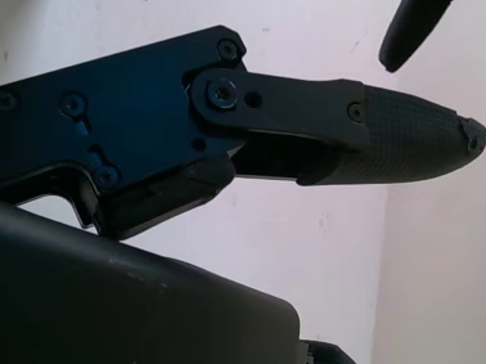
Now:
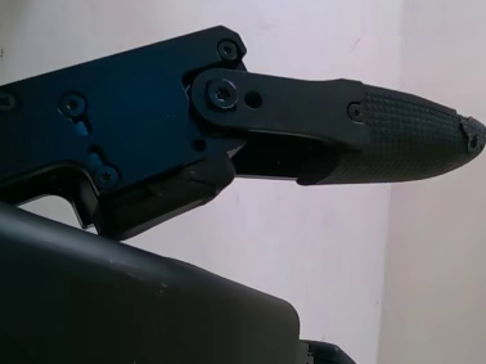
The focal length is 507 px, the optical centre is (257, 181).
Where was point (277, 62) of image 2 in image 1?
[277, 63]
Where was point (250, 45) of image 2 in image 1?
[249, 46]
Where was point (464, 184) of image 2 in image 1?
[462, 187]
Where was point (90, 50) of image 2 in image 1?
[94, 51]
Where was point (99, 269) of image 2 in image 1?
on the gripper
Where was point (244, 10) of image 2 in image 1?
[246, 12]
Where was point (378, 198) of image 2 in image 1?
[376, 200]
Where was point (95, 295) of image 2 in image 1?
on the gripper
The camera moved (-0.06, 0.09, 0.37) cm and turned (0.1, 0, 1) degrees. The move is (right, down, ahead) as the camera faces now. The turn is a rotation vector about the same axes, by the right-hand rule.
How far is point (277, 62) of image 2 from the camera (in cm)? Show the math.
Same point in image 1: (277, 63)
Lens distortion: small
Corrected for the turn = (277, 63) rotated by (-0.1, 0, -1) degrees = (275, 64)
Shift in x = 275 − 277 = -2 px, too small to triangulate
Estimated depth ≈ 34.6 cm
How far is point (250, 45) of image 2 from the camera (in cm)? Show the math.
Same point in image 1: (249, 46)
Lens distortion: small
Corrected for the turn = (249, 46) rotated by (-0.1, 0, -1) degrees = (247, 47)
Shift in x = 247 − 250 = -3 px, too small to triangulate
Estimated depth ≈ 31.6 cm
